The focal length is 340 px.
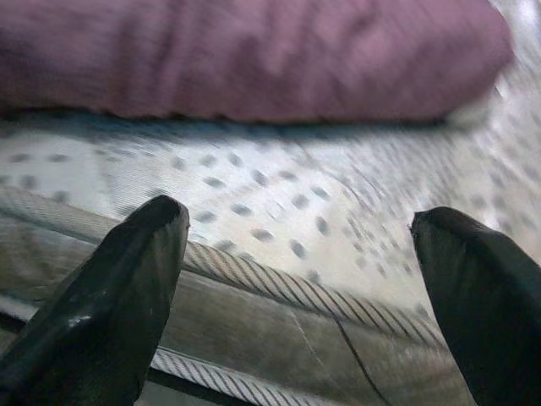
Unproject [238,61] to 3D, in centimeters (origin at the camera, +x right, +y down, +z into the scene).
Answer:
(-1.4, -6.1, 14.9)

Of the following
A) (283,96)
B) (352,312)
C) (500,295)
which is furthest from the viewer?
(283,96)

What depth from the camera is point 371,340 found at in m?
0.14

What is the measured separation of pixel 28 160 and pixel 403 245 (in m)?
0.18

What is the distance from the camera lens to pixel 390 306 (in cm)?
14.2

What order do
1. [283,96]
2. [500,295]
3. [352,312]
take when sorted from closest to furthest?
[500,295] → [352,312] → [283,96]

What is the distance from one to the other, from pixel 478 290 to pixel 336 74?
0.12 m

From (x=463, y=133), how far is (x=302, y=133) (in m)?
0.10

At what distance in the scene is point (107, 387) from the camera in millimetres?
60

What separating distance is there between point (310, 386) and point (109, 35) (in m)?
0.17

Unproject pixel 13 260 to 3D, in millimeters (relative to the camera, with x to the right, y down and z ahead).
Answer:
(-117, 27, 154)

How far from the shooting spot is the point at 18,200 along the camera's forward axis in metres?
0.15

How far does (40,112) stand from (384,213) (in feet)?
0.60

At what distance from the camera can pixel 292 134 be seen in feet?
0.62

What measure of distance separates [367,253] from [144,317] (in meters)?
0.11

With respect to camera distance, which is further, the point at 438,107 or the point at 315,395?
the point at 438,107

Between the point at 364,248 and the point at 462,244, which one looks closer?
the point at 462,244

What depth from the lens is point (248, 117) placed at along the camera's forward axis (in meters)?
0.18

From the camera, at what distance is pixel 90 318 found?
5.5 cm

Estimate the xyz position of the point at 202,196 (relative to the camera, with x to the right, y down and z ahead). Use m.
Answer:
(-0.033, -0.002, 0.161)

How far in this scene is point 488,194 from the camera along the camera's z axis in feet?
0.59

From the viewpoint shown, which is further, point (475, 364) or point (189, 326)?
point (189, 326)

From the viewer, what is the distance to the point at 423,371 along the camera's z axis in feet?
0.45
